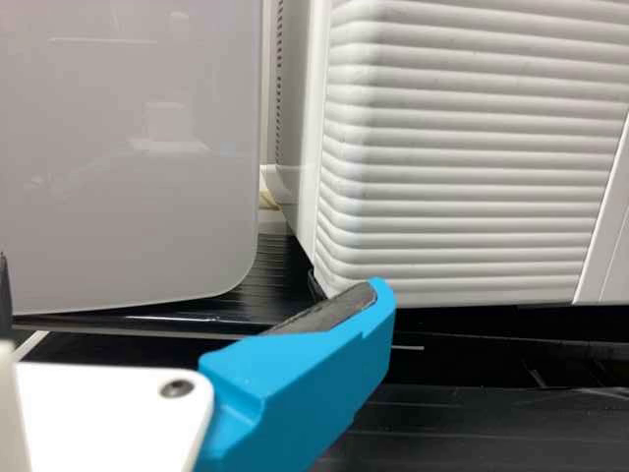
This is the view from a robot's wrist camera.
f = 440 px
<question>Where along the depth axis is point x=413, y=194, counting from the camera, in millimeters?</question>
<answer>195 mm</answer>
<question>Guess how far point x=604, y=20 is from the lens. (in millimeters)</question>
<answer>173 mm</answer>
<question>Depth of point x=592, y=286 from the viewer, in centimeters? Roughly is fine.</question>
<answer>22 cm</answer>
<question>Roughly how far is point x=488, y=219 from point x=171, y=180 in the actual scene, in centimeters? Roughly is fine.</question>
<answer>15 cm</answer>
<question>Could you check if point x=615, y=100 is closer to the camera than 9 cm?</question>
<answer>No</answer>
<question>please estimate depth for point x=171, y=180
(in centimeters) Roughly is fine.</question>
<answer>22 cm</answer>
